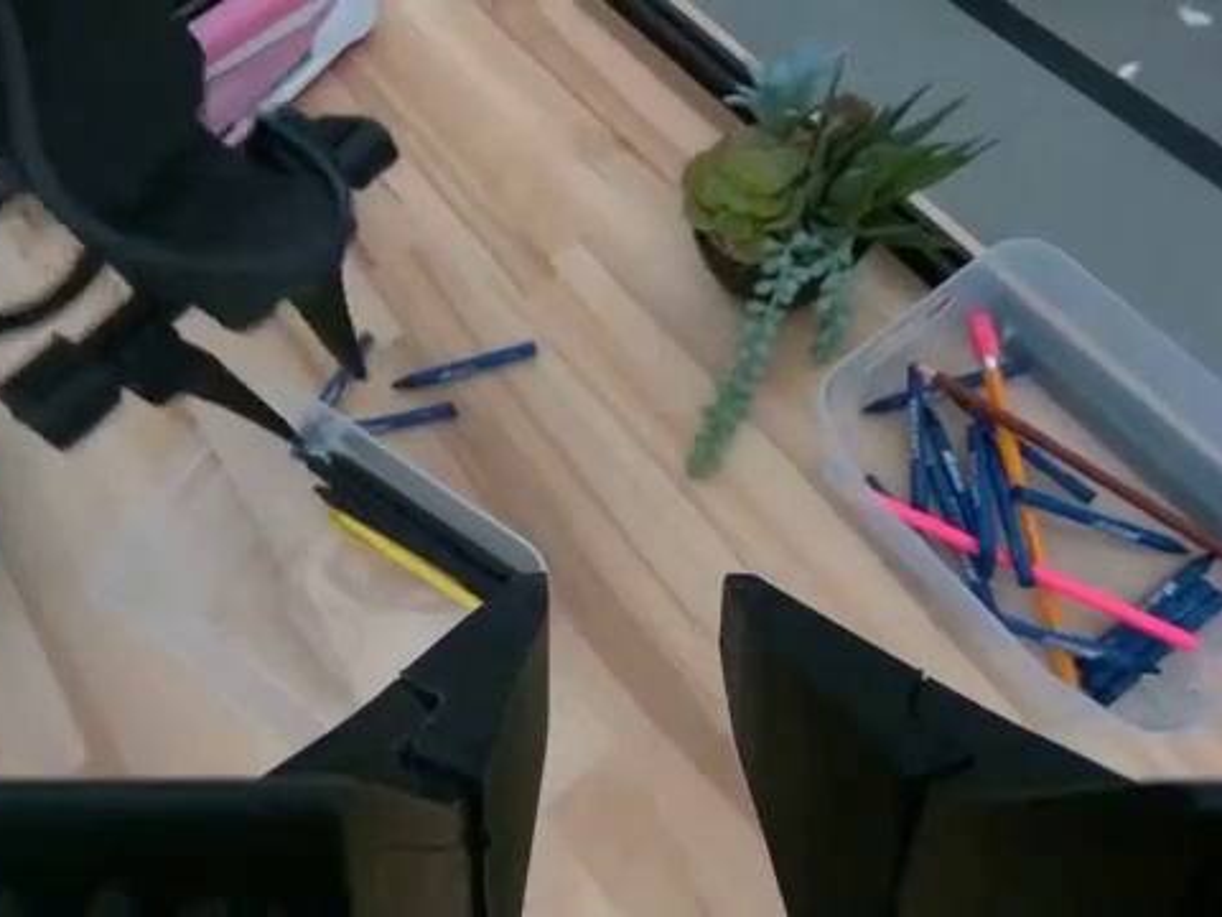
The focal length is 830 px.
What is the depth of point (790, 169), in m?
0.417
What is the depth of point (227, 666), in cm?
44.7
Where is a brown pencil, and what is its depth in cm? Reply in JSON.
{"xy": [966, 398], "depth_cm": 42.1}
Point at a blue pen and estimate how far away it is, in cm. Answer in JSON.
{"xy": [490, 360], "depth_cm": 48.6}
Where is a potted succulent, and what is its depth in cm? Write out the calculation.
Position in the image: (795, 189)
Edge pixels: (695, 158), (849, 309)
Span in pixels = √((849 − 695)² + (309 − 158)²) = 216 px
True span ≈ 11.2 cm
Depth = focal length × true span / span in pixels = 830 × 11.2 / 216 = 43.0 cm
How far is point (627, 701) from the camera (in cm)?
41.2
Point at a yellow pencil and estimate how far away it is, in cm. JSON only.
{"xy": [395, 551], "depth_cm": 44.4}
